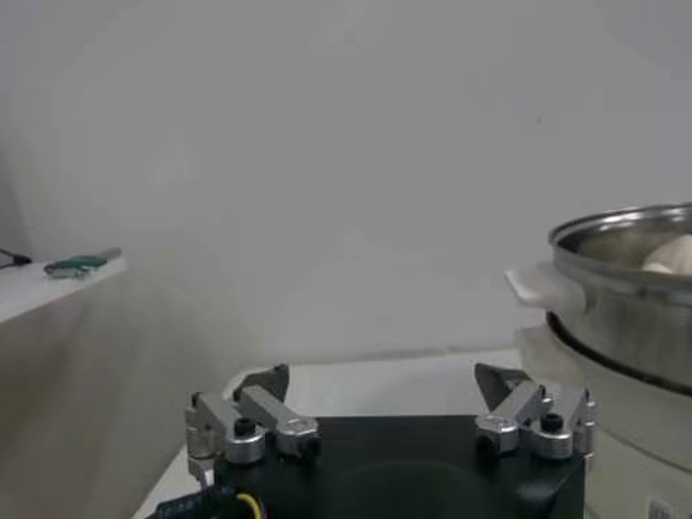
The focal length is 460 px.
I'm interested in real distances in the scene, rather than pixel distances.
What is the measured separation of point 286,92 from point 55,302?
20.12 inches

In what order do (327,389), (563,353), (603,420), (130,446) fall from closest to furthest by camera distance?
(603,420), (563,353), (327,389), (130,446)

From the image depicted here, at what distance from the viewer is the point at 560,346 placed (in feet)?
1.148

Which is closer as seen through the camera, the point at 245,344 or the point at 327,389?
the point at 327,389

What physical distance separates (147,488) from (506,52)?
0.914 meters

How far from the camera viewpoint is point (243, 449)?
0.535 ft

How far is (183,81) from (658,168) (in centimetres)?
66.8

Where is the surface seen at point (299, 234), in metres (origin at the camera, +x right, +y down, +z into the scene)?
(-0.069, -0.036, 0.692)

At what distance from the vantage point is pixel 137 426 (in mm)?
801

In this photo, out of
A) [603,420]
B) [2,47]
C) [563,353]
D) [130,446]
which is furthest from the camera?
[130,446]

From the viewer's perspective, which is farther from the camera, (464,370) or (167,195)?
(167,195)

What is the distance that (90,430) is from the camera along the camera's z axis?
814mm

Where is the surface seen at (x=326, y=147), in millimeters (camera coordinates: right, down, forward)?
(-28, -158, 659)

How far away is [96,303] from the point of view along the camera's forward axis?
75.9cm

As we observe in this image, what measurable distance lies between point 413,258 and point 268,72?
33.2 centimetres

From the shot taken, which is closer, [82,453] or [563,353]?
[563,353]

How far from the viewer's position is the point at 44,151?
0.713m

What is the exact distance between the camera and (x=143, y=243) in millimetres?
726

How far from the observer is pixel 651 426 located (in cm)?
28.5

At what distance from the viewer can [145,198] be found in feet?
2.325

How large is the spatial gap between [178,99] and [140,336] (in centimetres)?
37.9

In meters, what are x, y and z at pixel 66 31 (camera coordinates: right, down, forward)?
(-0.398, -0.324, 0.668)

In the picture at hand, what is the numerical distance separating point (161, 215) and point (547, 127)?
1.875ft
